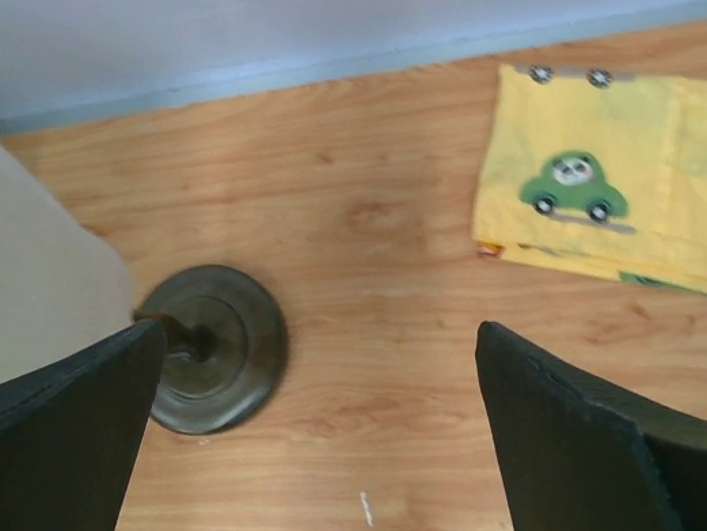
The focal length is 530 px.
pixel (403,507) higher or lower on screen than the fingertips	lower
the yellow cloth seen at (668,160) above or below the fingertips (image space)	above
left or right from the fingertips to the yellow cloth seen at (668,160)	right
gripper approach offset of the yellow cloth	0.276 metres
